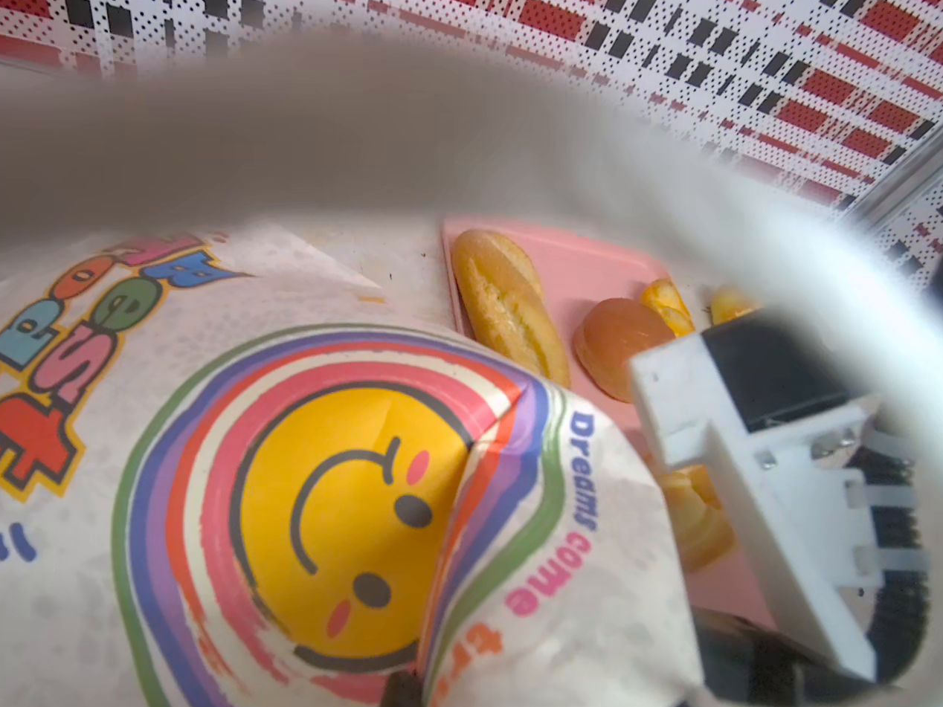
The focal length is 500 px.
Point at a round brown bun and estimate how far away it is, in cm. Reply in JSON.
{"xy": [621, 329], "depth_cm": 40.7}
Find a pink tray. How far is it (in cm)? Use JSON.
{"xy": [586, 270], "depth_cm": 51.5}
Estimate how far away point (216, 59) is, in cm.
46.5
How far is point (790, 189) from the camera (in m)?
0.691
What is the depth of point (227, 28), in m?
0.455
